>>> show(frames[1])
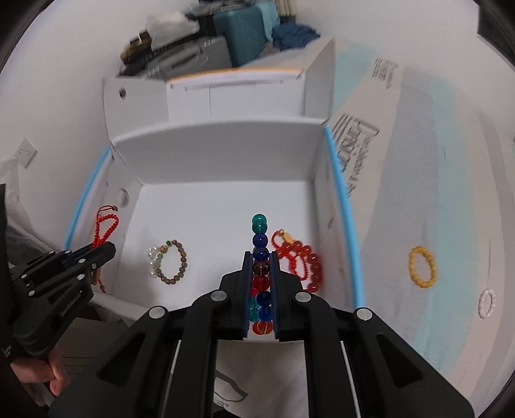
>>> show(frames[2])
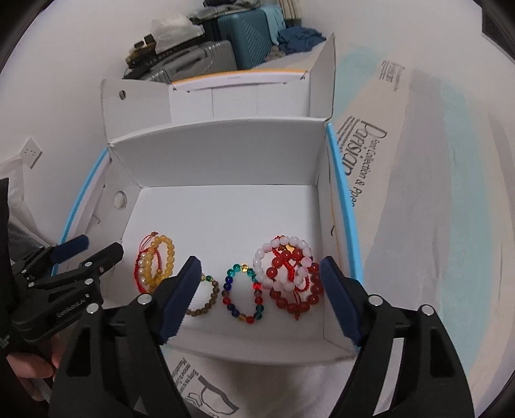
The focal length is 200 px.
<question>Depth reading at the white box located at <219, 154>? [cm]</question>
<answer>26.3 centimeters from the camera.</answer>
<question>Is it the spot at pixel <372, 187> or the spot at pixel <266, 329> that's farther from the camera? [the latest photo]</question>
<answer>Farther: the spot at pixel <372, 187></answer>
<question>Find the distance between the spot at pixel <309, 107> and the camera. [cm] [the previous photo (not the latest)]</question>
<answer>Looks like 35.4 centimeters.</answer>
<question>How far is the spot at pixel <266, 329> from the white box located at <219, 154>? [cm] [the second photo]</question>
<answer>Looks like 23.4 centimeters.</answer>
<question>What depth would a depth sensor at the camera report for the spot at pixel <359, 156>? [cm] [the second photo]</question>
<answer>Estimated at 33.2 centimeters.</answer>
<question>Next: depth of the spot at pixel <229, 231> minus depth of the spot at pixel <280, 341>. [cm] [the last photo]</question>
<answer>I'd say 9.3 centimeters.</answer>
